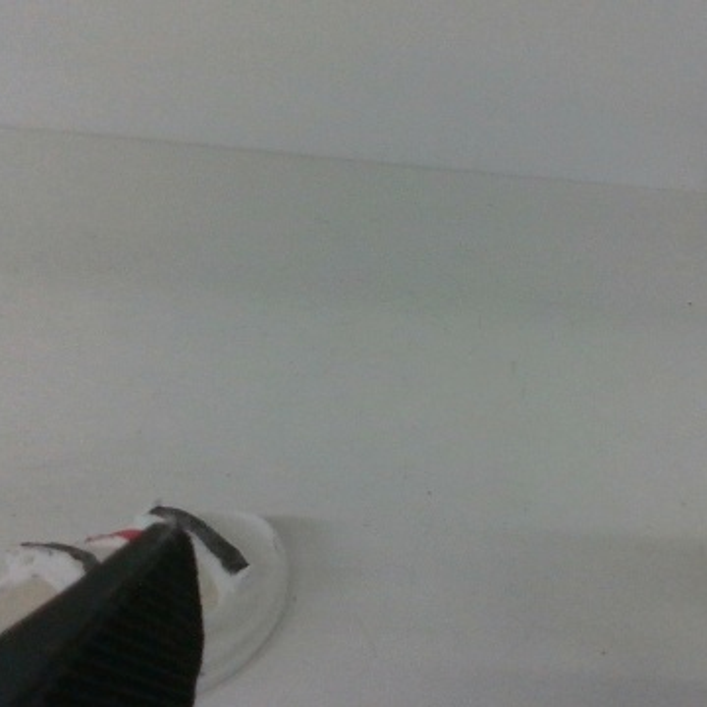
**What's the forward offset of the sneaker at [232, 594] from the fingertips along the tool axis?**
about 0.141 meters

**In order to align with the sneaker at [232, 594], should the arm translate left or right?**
left

